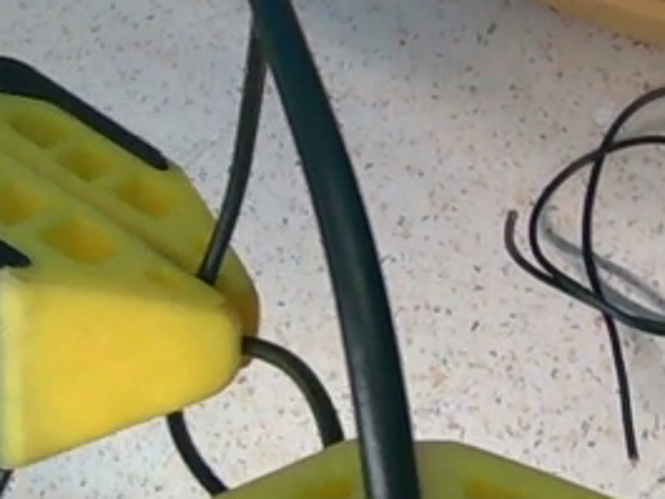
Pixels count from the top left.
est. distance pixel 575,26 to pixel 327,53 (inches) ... 4.5
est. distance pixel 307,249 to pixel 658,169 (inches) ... 5.8
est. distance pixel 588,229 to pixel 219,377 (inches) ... 9.1
